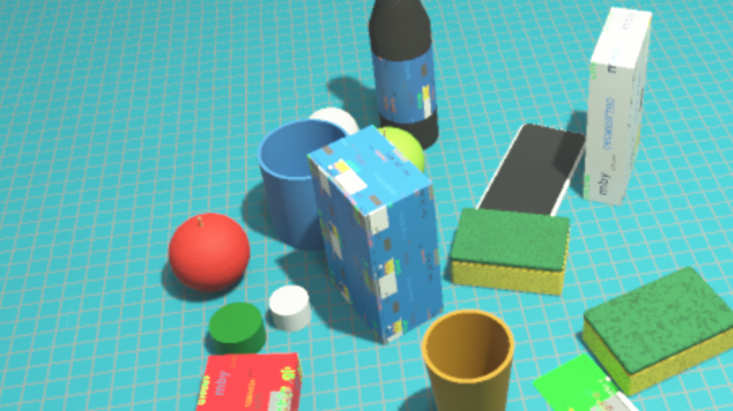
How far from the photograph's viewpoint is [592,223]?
917 mm

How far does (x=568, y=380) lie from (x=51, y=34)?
794 mm

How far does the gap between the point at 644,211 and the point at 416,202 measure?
0.275m

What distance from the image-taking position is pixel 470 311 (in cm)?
72.3

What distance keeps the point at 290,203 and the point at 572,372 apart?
0.288m

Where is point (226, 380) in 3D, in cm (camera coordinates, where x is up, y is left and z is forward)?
(-13.7, 10.8, 79.6)

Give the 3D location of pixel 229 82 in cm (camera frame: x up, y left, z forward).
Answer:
(14.0, 15.4, 114.1)

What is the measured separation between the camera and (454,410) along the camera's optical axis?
0.711 meters

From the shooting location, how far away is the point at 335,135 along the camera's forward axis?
93.0 cm

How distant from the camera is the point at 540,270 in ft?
2.765

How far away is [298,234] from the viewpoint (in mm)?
920

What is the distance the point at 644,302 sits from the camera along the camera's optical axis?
798 mm

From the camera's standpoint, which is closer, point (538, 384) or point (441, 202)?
point (538, 384)

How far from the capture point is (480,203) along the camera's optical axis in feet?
3.087

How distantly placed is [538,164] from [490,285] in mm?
162
